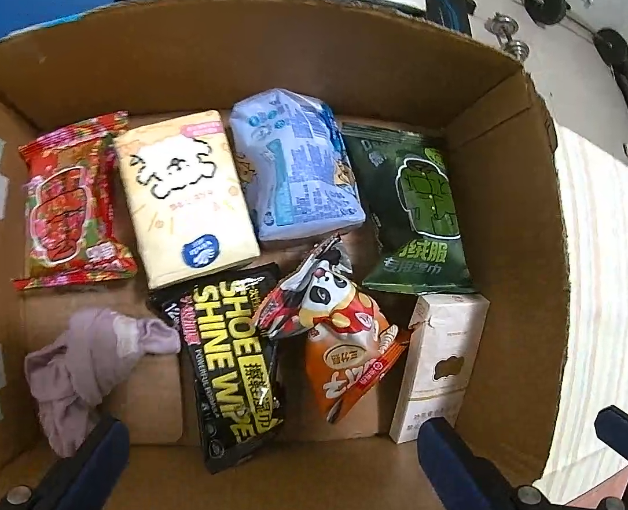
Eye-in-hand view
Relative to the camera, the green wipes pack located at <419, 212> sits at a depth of 19.4cm.
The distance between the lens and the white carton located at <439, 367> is 20.4cm.
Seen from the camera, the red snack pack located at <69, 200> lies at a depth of 16.8cm.
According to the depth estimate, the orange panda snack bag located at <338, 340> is 18.1cm from the camera.
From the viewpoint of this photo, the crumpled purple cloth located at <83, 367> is 15.1cm away.
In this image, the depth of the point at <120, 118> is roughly 18.6cm.
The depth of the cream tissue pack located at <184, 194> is 17.3cm.
